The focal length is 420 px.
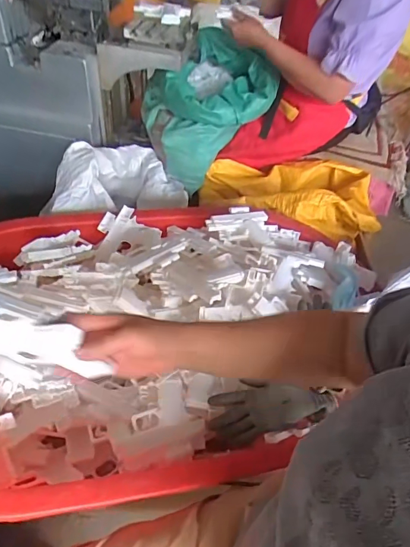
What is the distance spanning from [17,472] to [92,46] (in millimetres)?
978

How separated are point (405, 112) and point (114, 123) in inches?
52.83

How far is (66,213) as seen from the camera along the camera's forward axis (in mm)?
966

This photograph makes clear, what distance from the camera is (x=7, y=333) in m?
0.395

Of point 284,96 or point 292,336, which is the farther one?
point 284,96

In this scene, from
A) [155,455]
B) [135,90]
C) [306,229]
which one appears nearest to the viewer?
[155,455]

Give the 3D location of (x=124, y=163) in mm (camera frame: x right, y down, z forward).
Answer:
(-216, -295, 1118)

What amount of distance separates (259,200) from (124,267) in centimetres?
38.0

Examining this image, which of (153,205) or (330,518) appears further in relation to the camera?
(153,205)

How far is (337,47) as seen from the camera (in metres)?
0.940

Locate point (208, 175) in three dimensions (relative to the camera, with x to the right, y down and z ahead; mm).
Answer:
(9, -275, 1162)

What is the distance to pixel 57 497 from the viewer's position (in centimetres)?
53.5

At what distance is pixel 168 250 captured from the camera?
2.789 ft

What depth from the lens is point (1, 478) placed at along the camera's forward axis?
63.8cm

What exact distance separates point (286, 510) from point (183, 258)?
59.1 centimetres

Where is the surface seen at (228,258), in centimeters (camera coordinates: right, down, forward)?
(5.0, -3.2, 87.8)

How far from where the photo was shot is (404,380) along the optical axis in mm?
274

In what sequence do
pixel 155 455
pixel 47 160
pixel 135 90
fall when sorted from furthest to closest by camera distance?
pixel 135 90 > pixel 47 160 > pixel 155 455

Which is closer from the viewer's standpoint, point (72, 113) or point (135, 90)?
point (72, 113)

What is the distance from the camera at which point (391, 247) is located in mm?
2001

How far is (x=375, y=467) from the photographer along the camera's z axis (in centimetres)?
25.9

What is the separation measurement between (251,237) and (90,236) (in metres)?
0.352

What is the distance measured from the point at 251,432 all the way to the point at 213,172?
736 mm
